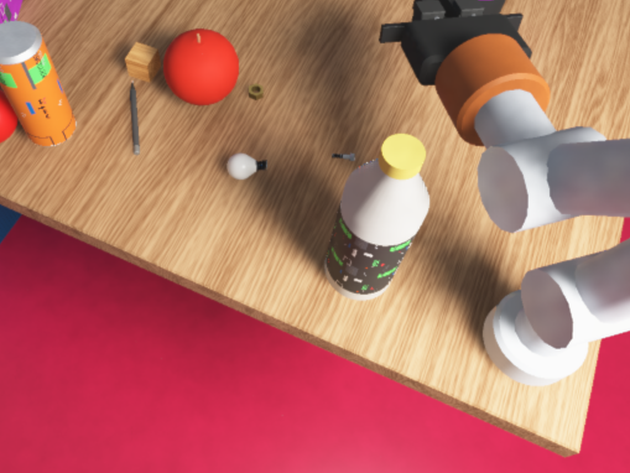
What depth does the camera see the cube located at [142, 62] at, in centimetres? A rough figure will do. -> 66 centimetres
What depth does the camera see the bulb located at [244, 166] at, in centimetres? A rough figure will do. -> 61 centimetres
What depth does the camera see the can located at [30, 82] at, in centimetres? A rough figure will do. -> 54 centimetres
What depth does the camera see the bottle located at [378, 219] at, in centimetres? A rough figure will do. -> 45 centimetres
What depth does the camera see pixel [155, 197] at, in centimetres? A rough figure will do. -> 61 centimetres
